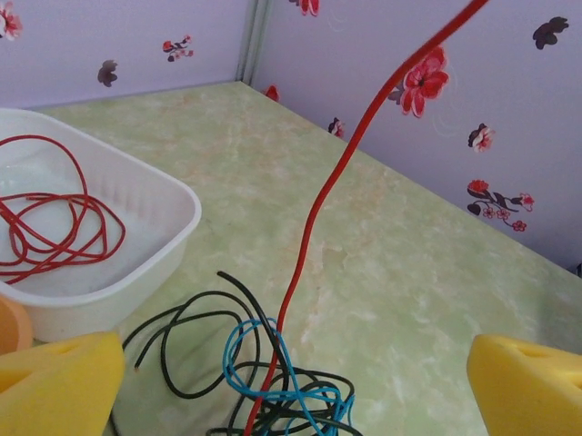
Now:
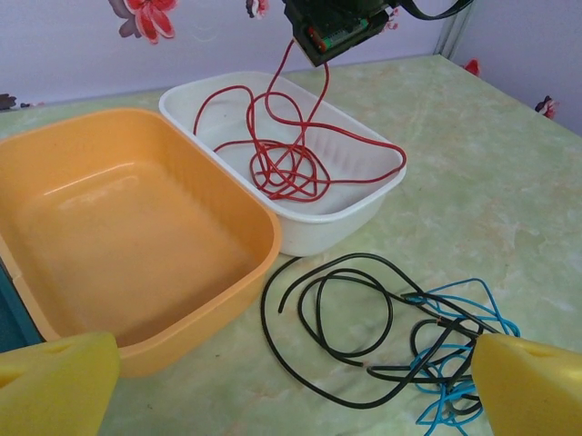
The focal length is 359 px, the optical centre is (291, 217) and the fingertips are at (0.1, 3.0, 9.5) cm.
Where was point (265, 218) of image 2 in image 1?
[7, 314]
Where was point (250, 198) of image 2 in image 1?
out of view
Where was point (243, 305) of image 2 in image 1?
out of view
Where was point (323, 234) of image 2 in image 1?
[107, 310]
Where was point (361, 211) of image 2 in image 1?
[155, 268]
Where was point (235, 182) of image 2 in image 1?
out of view
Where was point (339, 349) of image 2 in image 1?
out of view
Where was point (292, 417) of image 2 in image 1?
out of view
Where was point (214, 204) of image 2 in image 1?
out of view
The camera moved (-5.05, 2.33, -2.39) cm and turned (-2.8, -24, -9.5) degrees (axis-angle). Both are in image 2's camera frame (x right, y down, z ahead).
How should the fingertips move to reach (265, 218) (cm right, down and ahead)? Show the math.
Same point in image 1: (7, 314)
Lens distortion: small
Without the rotation = (7, 314) rotated by (2.8, 24, 9.5) degrees = (192, 251)
Shift in x = 192 - 265 = -73 px
Pixels from centre = 192 - 291 = -99 px
Depth = (focal length * move right - pixels from centre * move ahead) / shift = (359 * (-5.05) - (-99) * (-2.39)) / (-73) = (-1812.95 - 236.61) / (-73) = -2049.56 / (-73) = 28.1 cm
Right of the camera = (x - centre x) * depth / focal length = (265 - 291) * 28.1 / 359 = -2.0 cm
Down from the camera = (y - centre y) * depth / focal length = (218 - 217) * 28.1 / 359 = 0.1 cm
Offset = (right, down, depth) - fingertips = (-2.0, 0.1, 28.1) - (0.1, 3.0, 9.5) = (-2.1, -2.9, 18.6) cm
Between the fingers? no
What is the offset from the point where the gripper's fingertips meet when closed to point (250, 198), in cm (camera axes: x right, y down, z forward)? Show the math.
Same point in image 1: out of view, so can't triangulate
Estimated depth ≈ 28.1 cm
Right of the camera = (x - centre x) * depth / focal length = (250 - 291) * 28.1 / 359 = -3.2 cm
Down from the camera = (y - centre y) * depth / focal length = (198 - 217) * 28.1 / 359 = -1.5 cm
Offset = (right, down, depth) - fingertips = (-3.2, -1.5, 28.1) - (0.1, 3.0, 9.5) = (-3.3, -4.5, 18.6) cm
Between the fingers? no
